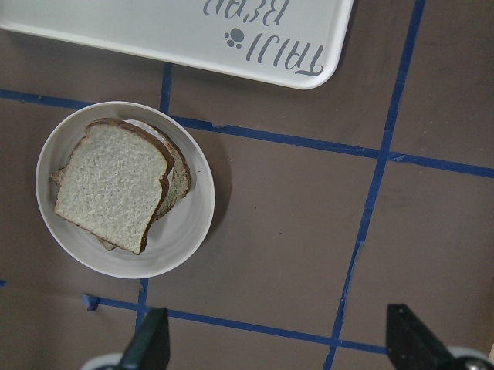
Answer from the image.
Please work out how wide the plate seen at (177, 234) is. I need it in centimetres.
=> ~19.8 centimetres
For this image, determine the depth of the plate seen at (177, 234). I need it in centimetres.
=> ~42.0 centimetres
